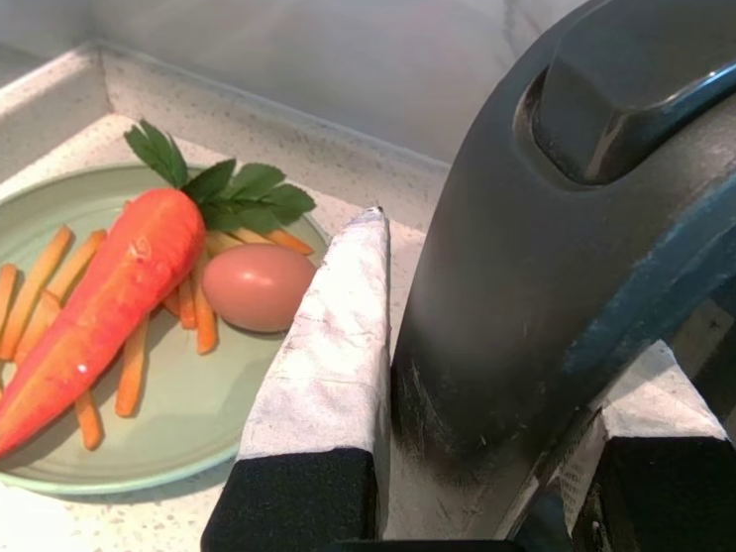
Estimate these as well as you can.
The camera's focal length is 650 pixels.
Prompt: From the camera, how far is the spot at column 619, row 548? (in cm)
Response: About 7.6 cm.

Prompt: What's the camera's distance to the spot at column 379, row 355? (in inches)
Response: About 4.0 in.

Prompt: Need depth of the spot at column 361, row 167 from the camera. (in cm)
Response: About 39.1 cm.

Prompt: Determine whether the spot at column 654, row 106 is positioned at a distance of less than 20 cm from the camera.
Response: Yep.

